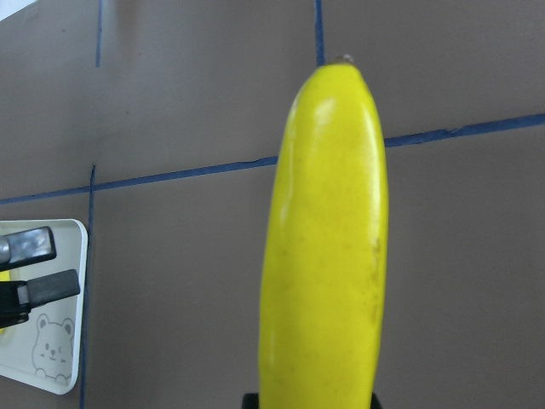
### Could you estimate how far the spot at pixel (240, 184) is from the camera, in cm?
48.1 cm, roughly.

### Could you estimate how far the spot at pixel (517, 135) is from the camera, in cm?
33.8 cm, roughly.

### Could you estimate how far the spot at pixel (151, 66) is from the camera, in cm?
59.0 cm, roughly.

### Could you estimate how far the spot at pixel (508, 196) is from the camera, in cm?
33.6 cm, roughly.

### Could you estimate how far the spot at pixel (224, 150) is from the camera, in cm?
50.1 cm, roughly.

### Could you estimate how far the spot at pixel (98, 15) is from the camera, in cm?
67.4 cm, roughly.

